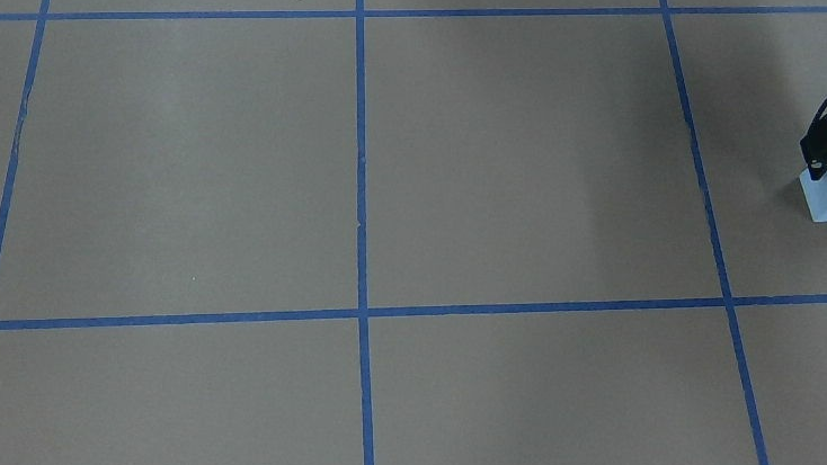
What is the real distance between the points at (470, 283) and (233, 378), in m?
0.270
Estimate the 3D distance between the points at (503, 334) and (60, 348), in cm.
46.2
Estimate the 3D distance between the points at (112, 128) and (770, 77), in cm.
81.1
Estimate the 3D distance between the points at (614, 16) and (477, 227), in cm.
35.9
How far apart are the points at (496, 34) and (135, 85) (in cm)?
45.2
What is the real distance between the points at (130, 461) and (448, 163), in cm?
46.5
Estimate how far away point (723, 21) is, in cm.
101.8
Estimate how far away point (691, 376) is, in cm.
82.2
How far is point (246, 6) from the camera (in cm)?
100.1
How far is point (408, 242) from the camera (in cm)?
87.4
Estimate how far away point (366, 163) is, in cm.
91.0
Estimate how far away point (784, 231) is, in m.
0.896
